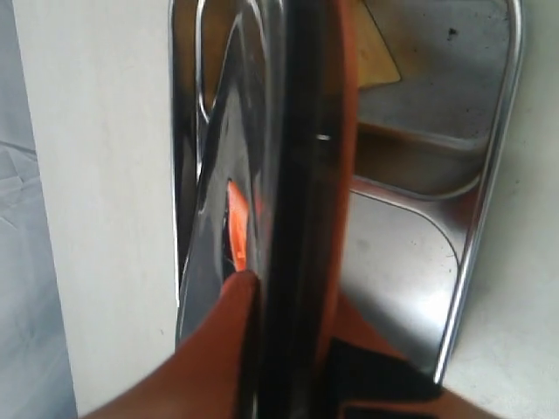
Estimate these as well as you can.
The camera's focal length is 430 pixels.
Question: Find out if the surface at (411, 254) is farther than 400 mm from the camera
Reply YES or NO.
Answer: NO

Question: From where the camera stands, is the surface at (184, 405) or the surface at (544, 251) closer? Use a full sentence.
Answer: Between the surface at (184, 405) and the surface at (544, 251), the lens is nearest to the surface at (184, 405).

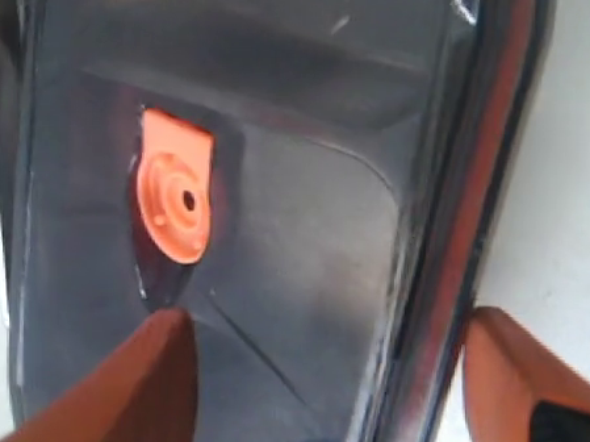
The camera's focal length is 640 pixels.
Question: Find out if the surface at (574, 199) is farther than 100 mm from the camera
Reply YES or NO.
Answer: YES

